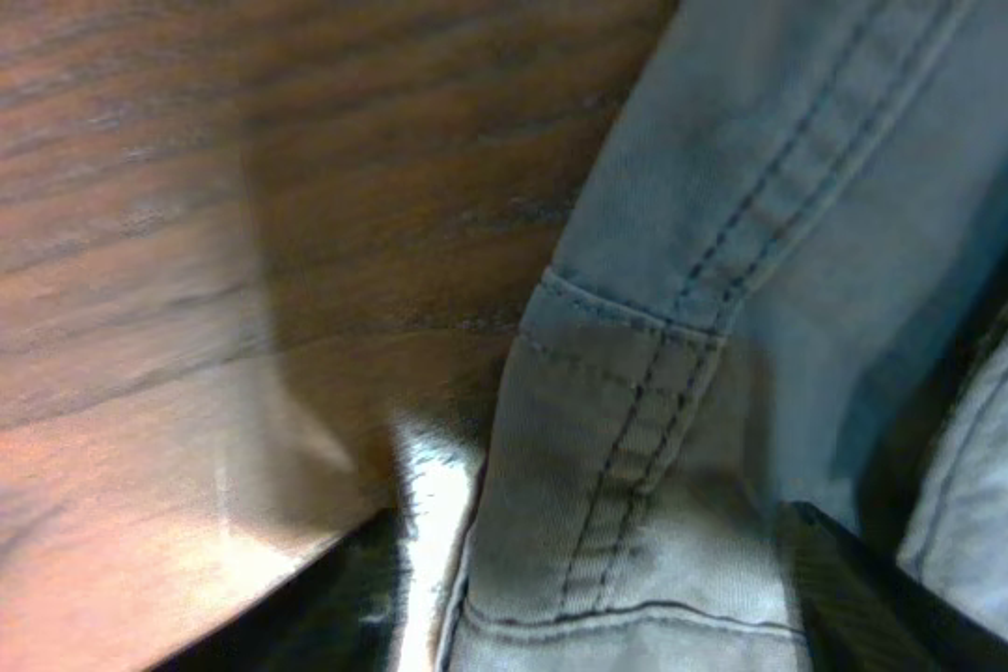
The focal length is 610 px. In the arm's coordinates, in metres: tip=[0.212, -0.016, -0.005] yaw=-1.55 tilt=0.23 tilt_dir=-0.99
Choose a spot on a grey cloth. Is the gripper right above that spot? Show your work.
Grey cloth: at (848, 133)
Spot straight below the gripper: (583, 529)
Offset right in the picture ≈ 0.038 m
Offset up in the picture ≈ 0.063 m
Picture right, in the arm's axes = (cos(yaw), sin(yaw)) = (cos(-1.55), sin(-1.55)) = (0.021, -1.000)
Picture up, in the arm's axes = (-sin(yaw), cos(yaw)) = (1.000, 0.021)
Move = offset right * picture right + offset up * picture up = 0.038 * (0.021, -1.000) + 0.063 * (1.000, 0.021) = (0.064, -0.037) m
Goal = tip + move = (0.212, -0.016) + (0.064, -0.037) = (0.276, -0.053) m
Distance to move = sqrt(0.064^2 + (-0.037)^2) = 0.074 m
Lined up (within 0.02 m)? 0.074 >= 0.02, so no
